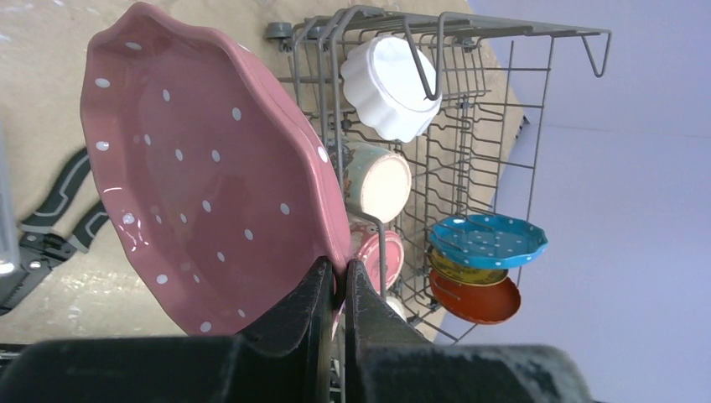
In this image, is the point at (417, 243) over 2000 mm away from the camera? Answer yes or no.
No
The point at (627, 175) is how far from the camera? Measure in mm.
834
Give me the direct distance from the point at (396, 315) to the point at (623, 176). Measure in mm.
972
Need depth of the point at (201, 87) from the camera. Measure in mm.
167
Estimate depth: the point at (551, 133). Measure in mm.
980
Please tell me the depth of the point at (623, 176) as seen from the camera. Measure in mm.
839
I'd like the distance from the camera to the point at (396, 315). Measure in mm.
86
